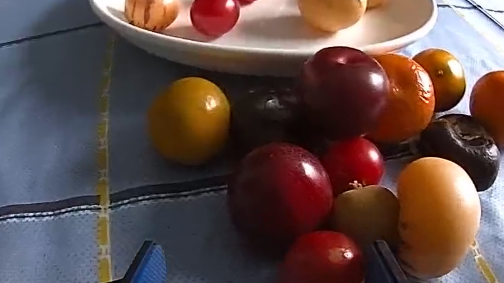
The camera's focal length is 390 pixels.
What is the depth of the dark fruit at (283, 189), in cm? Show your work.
Physical size ≈ 3.7 cm
Edges: (234, 223), (320, 164)
Size in pixels = √((320 − 234)² + (223 − 164)²) = 104 px
Depth = focal length × physical size ÷ size in pixels = 390 × 3.7 ÷ 104 = 13.9 cm
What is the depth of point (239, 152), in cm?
18.4
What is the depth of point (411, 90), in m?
0.173
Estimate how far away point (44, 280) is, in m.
0.131
